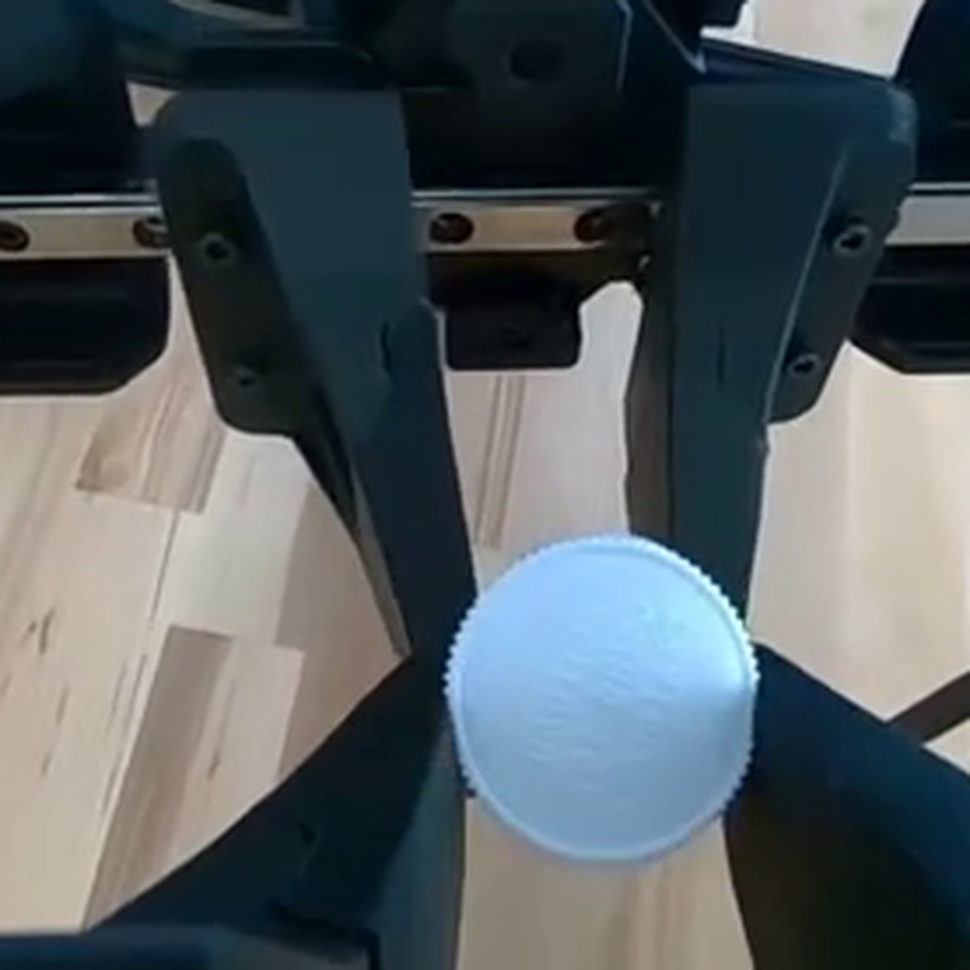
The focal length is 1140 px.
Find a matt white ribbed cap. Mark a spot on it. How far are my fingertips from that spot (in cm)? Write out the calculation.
Where the fingertips would meet: at (599, 696), depth ~ 10.9 cm
Matt white ribbed cap: at (600, 674), depth ~ 9.3 cm
Forward = object depth - fingertip depth = 9.3 - 10.9 = -1.6 cm
Right of the fingertips ~ -0.1 cm
Down from the fingertips ~ -0.5 cm
Total distance = sqrt(forward**2 + right**2 + down**2) = sqrt((-1.6)**2 + (-0.1)**2 + (-0.5)**2) = 1.7 cm
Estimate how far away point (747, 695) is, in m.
0.093
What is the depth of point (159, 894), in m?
0.062
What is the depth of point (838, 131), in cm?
14.1
